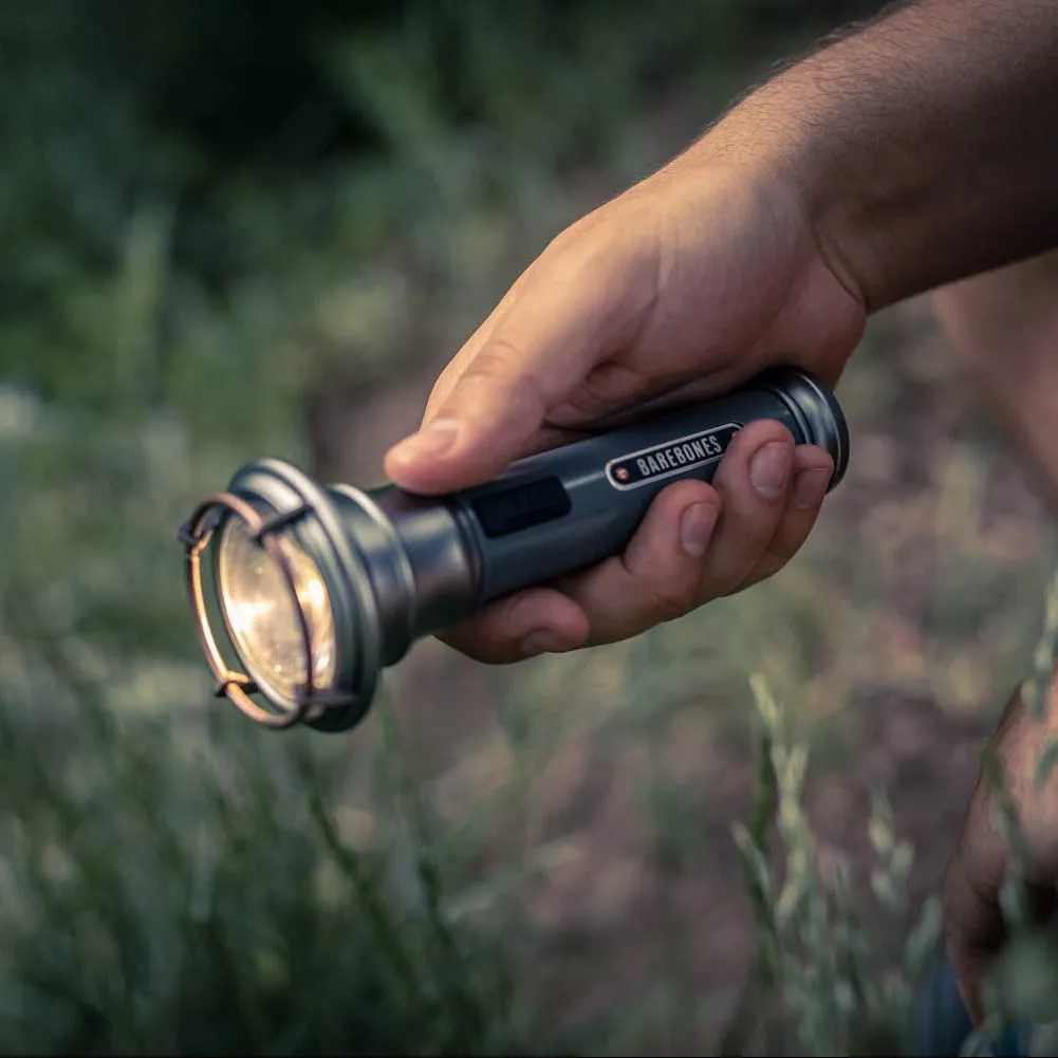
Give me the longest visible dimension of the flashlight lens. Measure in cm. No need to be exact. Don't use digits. Five centimetres
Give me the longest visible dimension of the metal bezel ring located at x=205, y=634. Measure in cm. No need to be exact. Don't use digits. Six centimetres
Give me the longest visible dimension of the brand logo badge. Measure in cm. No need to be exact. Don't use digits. Four centimetres
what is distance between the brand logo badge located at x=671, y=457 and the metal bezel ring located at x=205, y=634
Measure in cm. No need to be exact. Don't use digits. Thirteen centimetres
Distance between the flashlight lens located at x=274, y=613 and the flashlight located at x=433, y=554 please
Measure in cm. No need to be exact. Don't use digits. Four centimetres
